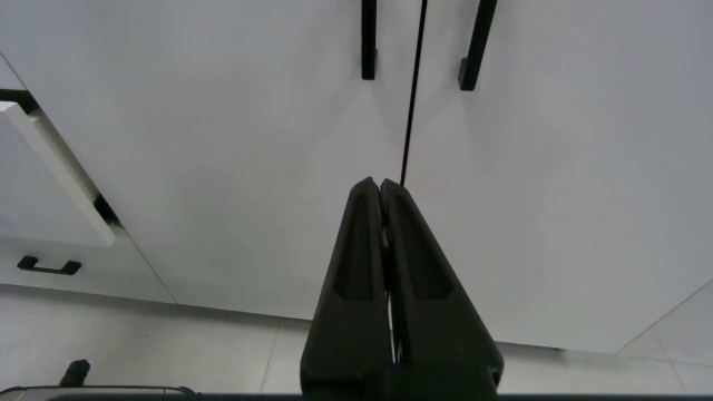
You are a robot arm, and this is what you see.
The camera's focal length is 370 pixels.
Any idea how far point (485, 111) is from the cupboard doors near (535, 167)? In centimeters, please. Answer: 8.4 centimeters
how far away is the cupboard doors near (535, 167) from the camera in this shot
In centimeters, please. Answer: 33.8 centimeters
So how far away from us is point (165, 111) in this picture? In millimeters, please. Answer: 340 millimeters
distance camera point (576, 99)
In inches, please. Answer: 11.2 inches
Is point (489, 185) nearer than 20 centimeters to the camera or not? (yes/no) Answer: No
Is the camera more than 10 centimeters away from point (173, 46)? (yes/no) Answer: Yes
